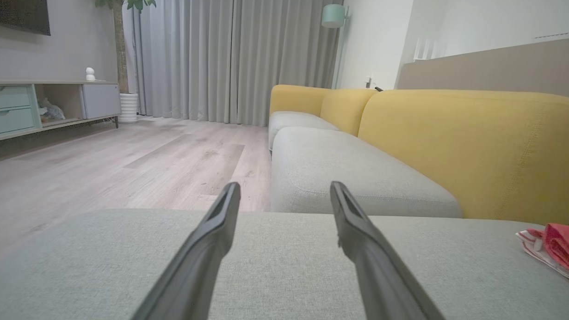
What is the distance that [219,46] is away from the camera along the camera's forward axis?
3326 millimetres

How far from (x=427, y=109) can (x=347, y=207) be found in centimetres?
107.8

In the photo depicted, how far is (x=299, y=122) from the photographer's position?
1866 millimetres

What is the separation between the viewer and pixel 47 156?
1.504 metres

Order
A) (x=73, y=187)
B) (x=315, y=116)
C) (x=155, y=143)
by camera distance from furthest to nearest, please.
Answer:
(x=315, y=116) → (x=155, y=143) → (x=73, y=187)

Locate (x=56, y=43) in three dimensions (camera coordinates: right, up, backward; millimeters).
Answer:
(-2089, 1071, -1982)

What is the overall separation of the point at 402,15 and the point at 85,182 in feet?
7.976

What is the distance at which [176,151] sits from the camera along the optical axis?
191.0cm

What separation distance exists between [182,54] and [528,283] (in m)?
3.931

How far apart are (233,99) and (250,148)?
158.8cm

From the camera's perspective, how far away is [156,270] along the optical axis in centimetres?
25.1

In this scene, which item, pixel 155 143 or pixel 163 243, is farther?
pixel 155 143

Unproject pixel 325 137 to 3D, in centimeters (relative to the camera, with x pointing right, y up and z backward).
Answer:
(22.7, 12.6, -125.1)

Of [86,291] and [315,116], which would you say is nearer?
[86,291]

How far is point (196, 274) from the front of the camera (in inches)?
2.43

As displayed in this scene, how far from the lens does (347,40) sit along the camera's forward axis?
9.870 ft

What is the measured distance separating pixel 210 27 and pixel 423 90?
3.160m

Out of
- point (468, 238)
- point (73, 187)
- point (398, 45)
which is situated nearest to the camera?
point (468, 238)

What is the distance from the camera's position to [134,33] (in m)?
3.184

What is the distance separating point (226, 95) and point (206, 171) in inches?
89.16

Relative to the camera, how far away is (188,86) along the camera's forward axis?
3.439 m

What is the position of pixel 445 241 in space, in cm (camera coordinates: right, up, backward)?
(26.8, -13.5, -36.3)

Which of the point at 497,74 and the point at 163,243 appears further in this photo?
the point at 497,74
